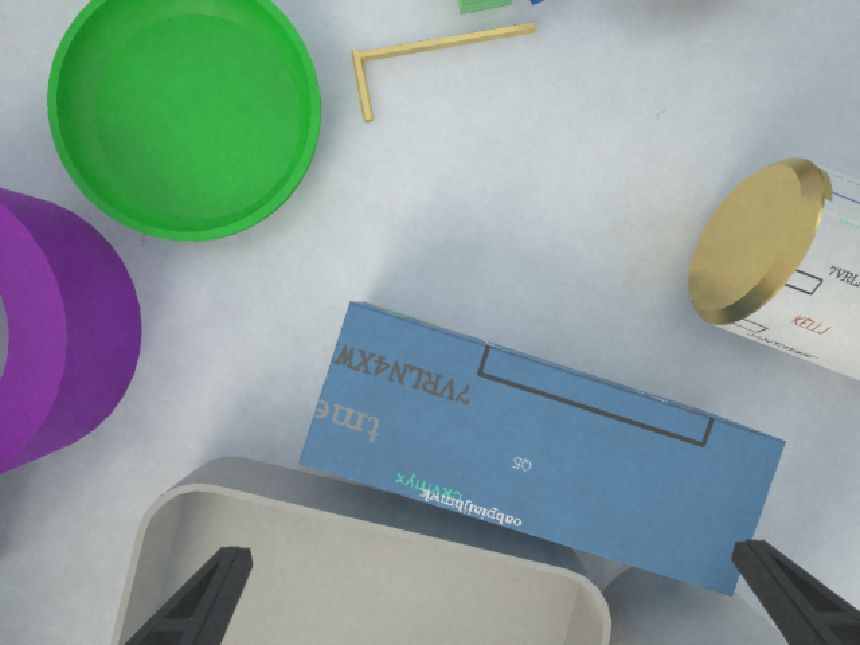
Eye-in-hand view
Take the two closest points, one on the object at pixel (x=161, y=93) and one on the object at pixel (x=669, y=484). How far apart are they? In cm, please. 5.0
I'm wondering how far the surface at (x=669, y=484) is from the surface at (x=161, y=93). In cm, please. 25.2
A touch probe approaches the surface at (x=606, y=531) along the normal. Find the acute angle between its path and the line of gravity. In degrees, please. 0
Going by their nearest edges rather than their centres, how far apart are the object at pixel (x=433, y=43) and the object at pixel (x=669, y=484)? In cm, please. 7.7
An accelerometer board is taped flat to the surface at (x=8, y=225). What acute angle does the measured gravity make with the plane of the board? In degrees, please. 90
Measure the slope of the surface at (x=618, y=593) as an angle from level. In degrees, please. 90
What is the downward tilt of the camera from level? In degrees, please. 87
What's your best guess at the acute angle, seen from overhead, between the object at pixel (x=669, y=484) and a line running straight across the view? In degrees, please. 18
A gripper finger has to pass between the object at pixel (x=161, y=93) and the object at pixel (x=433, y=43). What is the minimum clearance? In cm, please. 1.8
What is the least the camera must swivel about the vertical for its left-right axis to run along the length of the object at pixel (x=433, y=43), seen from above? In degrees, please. 10
